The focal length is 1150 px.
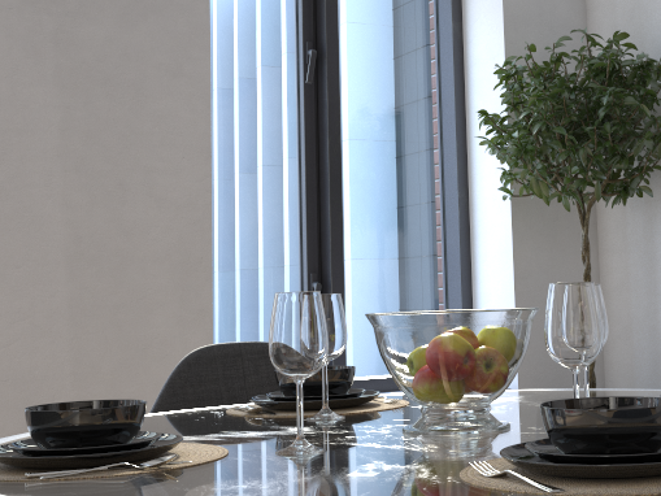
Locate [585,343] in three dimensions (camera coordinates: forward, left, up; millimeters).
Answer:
(1574, -350, -132)

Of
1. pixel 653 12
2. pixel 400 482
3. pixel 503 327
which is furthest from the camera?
pixel 653 12

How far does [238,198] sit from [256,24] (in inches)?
29.4

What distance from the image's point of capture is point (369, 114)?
5080 mm

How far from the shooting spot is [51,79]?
4068mm

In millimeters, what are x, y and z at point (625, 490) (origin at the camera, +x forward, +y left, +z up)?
(1177, -302, -248)

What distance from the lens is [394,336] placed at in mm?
1759

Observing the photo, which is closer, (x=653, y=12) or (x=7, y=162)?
(x=7, y=162)

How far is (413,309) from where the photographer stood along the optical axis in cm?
512

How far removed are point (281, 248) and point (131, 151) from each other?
3.07ft

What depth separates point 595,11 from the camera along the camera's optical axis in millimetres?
4975

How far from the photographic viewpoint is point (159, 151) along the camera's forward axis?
4.21 meters

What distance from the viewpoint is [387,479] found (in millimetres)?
1343

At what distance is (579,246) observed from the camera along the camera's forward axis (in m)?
4.94

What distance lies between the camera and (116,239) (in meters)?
4.13

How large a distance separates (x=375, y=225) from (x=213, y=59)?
1000 millimetres

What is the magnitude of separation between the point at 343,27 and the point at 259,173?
770 mm

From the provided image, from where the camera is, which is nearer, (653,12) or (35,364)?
(35,364)

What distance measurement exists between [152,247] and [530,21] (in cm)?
192

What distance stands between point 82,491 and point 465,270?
12.5ft

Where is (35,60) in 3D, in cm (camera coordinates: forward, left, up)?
(405, 101, 65)

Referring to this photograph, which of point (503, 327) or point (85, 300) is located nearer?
point (503, 327)

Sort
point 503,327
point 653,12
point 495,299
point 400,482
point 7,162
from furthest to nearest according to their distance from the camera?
point 495,299
point 653,12
point 7,162
point 503,327
point 400,482
